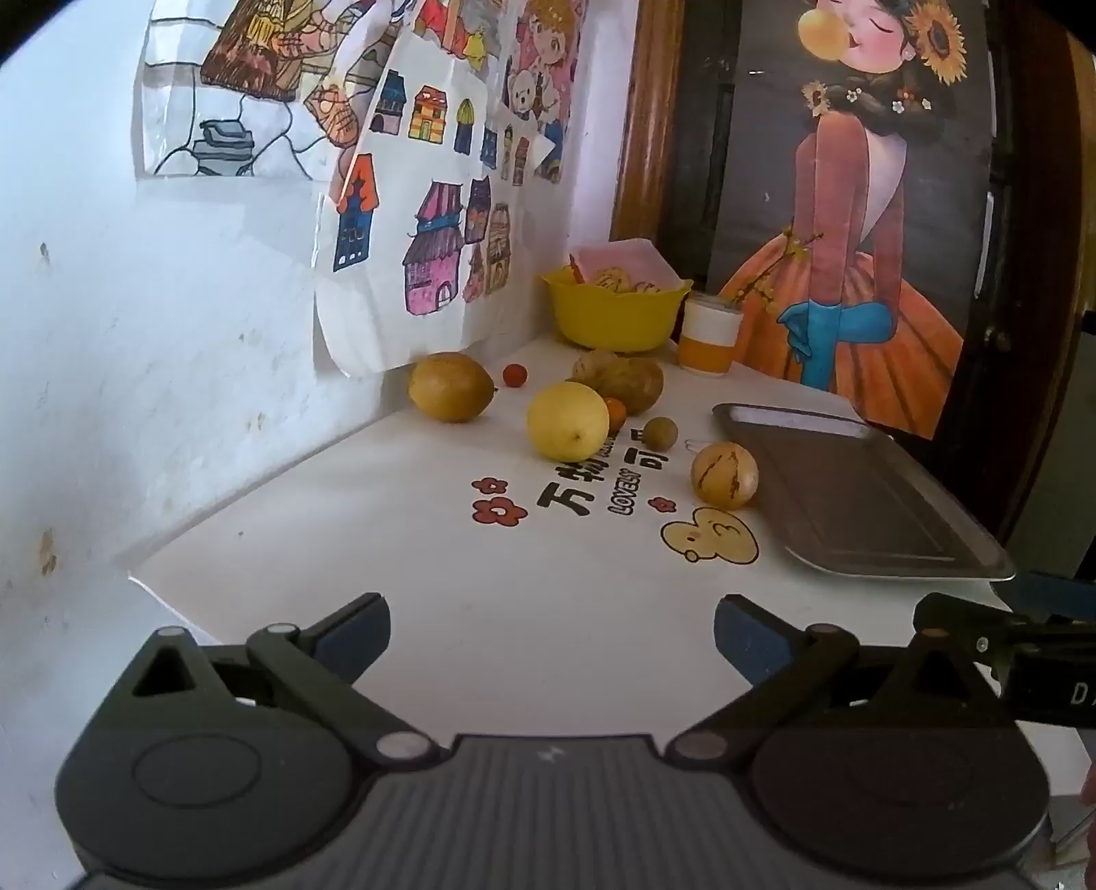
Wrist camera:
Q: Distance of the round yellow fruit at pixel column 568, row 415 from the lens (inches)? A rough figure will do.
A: 13 in
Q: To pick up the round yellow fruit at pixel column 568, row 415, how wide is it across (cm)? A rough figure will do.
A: 5 cm
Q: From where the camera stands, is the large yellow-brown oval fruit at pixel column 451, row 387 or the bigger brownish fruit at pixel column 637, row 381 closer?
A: the large yellow-brown oval fruit
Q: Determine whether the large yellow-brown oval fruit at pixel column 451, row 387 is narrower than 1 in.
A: no
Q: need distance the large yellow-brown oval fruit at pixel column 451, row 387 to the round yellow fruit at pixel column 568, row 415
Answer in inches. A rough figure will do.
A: 4 in
